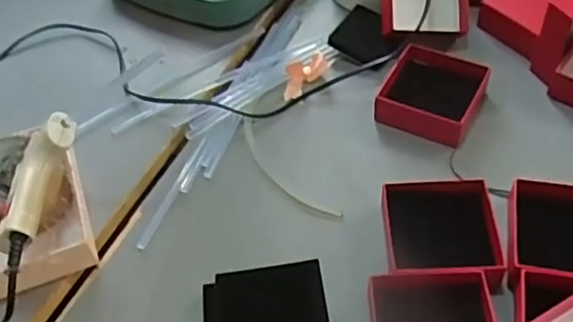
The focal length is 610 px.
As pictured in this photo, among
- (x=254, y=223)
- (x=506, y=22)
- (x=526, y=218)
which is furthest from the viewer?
(x=506, y=22)

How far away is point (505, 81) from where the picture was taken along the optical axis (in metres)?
0.639

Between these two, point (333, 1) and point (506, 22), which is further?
point (333, 1)

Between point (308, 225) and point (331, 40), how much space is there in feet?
0.771

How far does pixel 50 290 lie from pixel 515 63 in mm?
513

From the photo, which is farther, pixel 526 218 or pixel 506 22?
pixel 506 22

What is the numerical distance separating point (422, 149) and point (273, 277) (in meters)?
0.214

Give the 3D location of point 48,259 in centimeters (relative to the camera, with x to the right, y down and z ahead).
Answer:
(-19.4, 8.0, 49.8)

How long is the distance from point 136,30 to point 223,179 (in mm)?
264

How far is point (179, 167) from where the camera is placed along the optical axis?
603 millimetres

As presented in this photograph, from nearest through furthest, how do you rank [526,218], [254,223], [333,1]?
1. [526,218]
2. [254,223]
3. [333,1]

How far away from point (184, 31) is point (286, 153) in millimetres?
228

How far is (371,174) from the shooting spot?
0.581 meters

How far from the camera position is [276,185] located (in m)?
0.581

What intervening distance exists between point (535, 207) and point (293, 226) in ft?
0.676

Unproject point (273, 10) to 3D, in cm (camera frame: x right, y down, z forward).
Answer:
(-1.6, -18.3, 74.6)

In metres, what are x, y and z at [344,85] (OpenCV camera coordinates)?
(0.063, -0.082, 0.663)

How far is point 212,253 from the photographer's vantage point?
21.28 inches

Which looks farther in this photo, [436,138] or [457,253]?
[436,138]

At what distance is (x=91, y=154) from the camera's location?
0.618 metres

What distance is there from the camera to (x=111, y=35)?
2.419 ft

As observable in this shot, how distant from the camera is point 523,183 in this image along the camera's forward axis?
0.518m

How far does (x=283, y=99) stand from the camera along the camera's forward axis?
650 millimetres
